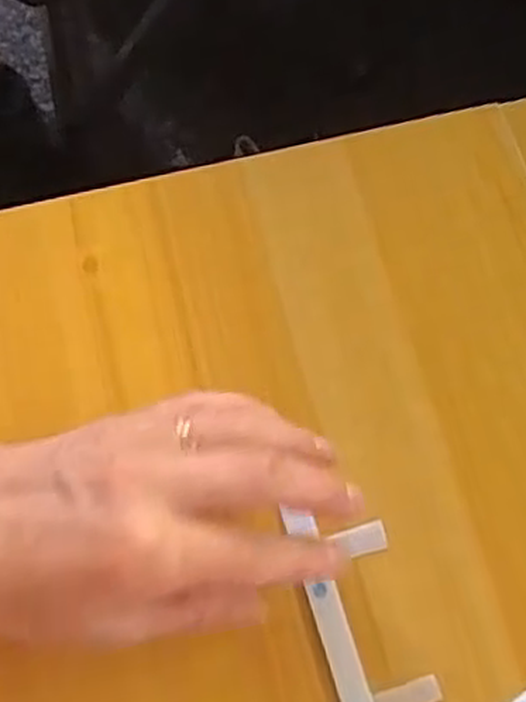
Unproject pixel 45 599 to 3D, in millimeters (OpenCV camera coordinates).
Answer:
(-75, 81, 318)

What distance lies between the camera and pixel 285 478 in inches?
13.21

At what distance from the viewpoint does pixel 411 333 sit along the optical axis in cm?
42.2

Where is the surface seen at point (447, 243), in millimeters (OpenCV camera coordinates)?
(91, -55, 427)

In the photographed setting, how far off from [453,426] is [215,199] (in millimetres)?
153

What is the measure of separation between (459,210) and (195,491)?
0.654 ft

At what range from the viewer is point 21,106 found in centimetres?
95.5

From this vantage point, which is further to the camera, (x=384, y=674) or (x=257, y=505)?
(x=384, y=674)

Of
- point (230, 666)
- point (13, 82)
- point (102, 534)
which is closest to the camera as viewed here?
point (102, 534)

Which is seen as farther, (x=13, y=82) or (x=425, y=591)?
(x=13, y=82)

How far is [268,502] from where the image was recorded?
1.093 feet

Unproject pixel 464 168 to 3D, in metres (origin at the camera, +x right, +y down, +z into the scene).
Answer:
(0.102, -0.093, 0.427)

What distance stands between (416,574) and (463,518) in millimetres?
32

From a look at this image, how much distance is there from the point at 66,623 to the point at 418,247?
0.228 metres

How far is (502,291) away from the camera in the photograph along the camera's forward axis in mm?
430

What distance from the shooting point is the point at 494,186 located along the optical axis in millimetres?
429

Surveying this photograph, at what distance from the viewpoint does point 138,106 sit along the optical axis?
0.957m

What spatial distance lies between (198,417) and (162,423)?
14 mm

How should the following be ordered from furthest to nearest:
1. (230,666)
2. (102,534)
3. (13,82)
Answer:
1. (13,82)
2. (230,666)
3. (102,534)

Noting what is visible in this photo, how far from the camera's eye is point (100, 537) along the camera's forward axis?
0.312m

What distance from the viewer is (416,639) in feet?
1.277

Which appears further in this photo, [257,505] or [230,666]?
[230,666]

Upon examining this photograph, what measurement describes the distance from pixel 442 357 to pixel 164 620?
6.90 inches
